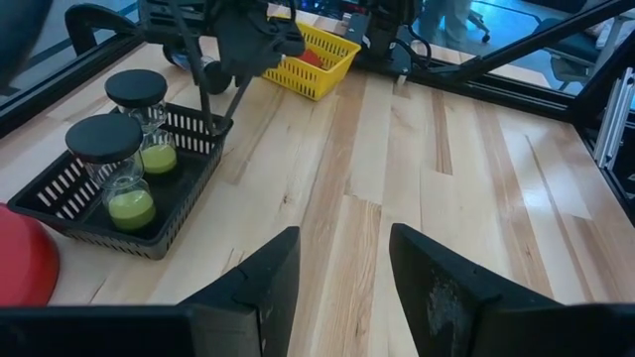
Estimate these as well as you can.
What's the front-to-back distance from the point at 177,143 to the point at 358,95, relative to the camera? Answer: 6.1 in
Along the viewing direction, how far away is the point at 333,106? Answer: 18.4 in
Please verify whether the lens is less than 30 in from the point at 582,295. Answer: Yes
